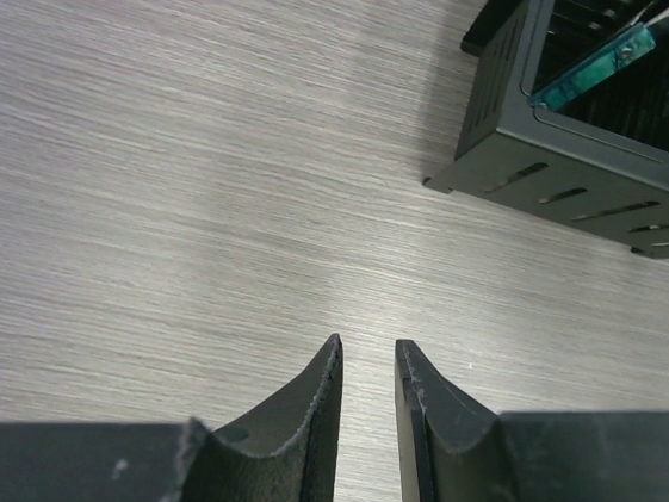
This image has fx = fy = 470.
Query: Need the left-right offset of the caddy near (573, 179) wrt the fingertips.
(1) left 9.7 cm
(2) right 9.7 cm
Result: (2) right 9.7 cm
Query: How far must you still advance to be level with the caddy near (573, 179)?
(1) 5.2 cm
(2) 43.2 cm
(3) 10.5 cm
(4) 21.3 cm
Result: (3) 10.5 cm
